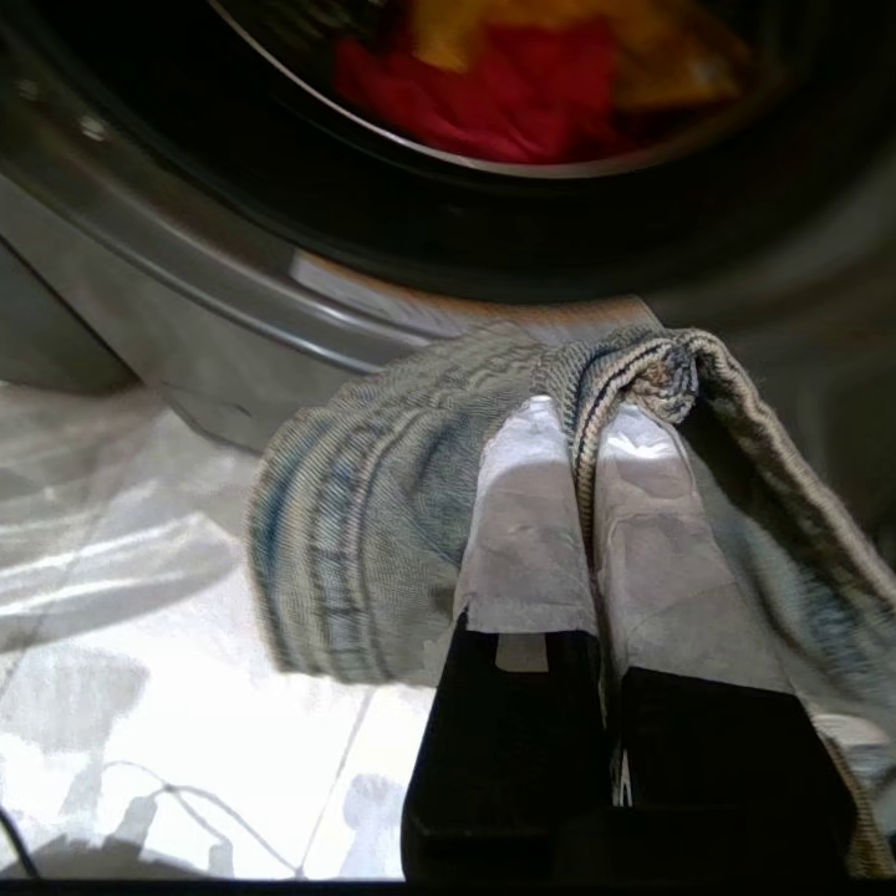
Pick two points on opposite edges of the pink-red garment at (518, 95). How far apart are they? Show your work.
Real size ≈ 16.7 cm
Endpoints: (359, 106), (611, 89)
Apparent size = √((611 - 359)² + (106 - 89)²) = 253 px
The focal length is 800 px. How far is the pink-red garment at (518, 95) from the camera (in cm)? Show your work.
Depth = focal length · real size / apparent size = 800 · 16.7 / 253 = 52.8 cm
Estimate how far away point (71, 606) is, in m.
0.77
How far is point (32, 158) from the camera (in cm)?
45.2
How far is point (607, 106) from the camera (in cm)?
51.2
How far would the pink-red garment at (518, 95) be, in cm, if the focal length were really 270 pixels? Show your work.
Depth = focal length · real size / apparent size = 270 · 16.7 / 253 = 17.8 cm
